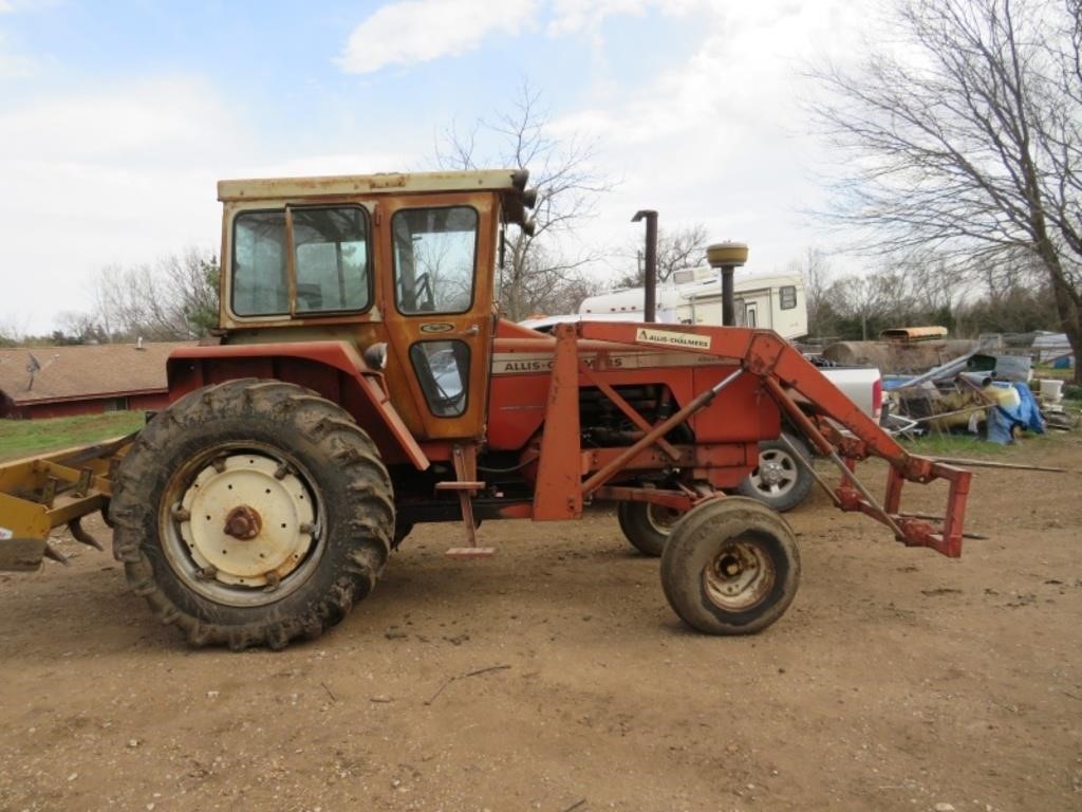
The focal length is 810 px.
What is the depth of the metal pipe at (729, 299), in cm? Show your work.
Edges: (727, 266), (729, 326)
True size ≈ 38.5 cm
Size in pixels = sqrt((729 - 727)^2 + (326 - 266)^2) = 60 px
Distance from the camera = focal length * true size / size in pixels = 810 * 38.5 / 60 = 519.8 cm
